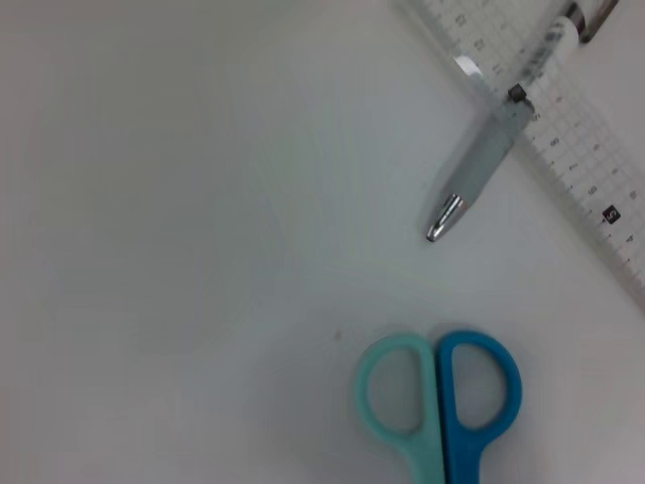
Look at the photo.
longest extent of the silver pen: 5.9 cm
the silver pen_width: 1.1 cm
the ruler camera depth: 20.8 cm
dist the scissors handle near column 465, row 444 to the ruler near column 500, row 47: 13.0 cm
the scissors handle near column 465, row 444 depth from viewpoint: 18.7 cm
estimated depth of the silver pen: 20.3 cm
